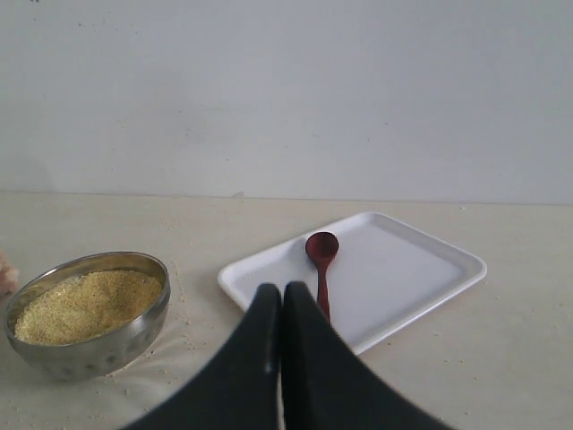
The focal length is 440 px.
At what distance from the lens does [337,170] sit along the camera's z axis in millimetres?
678

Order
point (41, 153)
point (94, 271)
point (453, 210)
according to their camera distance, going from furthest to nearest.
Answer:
1. point (41, 153)
2. point (453, 210)
3. point (94, 271)

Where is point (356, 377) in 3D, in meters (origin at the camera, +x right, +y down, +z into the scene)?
(0.012, 0.030, 0.074)

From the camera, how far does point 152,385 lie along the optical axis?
1.257 ft

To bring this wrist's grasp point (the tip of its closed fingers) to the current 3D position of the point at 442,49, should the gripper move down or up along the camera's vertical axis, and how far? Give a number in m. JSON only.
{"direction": "up", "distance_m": 0.220}

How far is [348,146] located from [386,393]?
0.602 metres

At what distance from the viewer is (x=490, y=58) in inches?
22.30

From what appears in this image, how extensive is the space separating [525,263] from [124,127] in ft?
1.981

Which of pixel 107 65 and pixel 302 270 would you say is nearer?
pixel 302 270

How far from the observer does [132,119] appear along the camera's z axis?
2.327 ft

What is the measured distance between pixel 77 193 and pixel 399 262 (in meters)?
0.580

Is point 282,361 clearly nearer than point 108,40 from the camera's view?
Yes

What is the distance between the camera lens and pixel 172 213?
2.272ft

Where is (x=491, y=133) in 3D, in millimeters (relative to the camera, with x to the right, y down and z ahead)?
(282, -85, 609)

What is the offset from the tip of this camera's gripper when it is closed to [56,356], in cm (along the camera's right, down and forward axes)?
(-17.4, 9.2, 22.2)

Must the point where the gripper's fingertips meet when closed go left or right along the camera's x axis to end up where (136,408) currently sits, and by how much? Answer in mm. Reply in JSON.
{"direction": "left", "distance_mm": 120}

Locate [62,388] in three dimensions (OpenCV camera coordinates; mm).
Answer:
(-193, 167, 386)

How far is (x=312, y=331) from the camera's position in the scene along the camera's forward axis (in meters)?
0.090

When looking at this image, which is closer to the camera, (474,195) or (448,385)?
(448,385)

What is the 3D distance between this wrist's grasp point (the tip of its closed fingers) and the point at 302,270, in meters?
0.408

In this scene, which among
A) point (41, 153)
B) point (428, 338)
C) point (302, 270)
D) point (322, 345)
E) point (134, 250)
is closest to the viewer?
point (322, 345)

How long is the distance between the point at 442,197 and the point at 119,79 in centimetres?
52.3

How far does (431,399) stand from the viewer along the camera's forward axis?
0.353 meters

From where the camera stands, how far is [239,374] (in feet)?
0.243

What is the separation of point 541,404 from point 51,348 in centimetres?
37.7

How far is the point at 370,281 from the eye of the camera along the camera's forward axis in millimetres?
495

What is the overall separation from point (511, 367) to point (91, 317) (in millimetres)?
372
